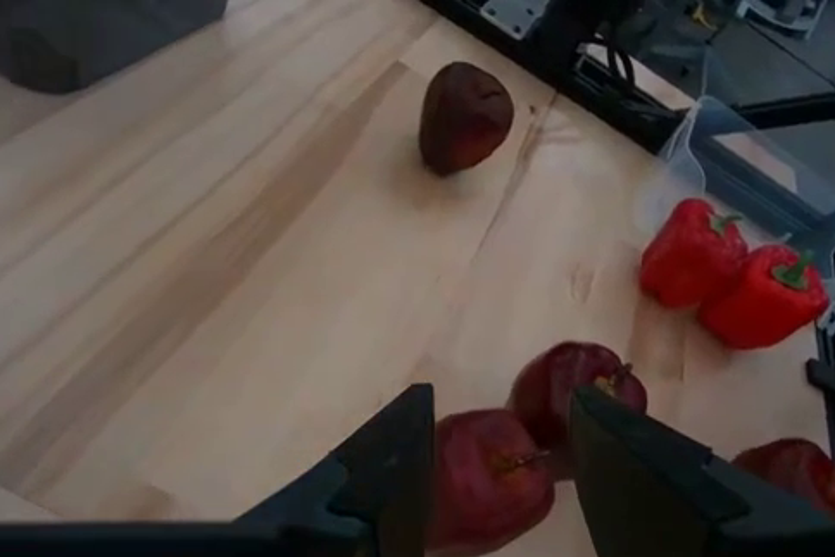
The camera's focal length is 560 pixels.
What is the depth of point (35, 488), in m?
0.223
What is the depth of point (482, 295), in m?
0.381
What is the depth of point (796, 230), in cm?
58.4
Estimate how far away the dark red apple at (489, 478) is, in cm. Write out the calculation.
True size ≈ 5.8 cm
Endpoints: (489, 411), (489, 550)
Apparent size = 550 − 411 = 139 px
Distance = focal length × true size ÷ apparent size = 560 × 5.8 ÷ 139 = 23.4 cm
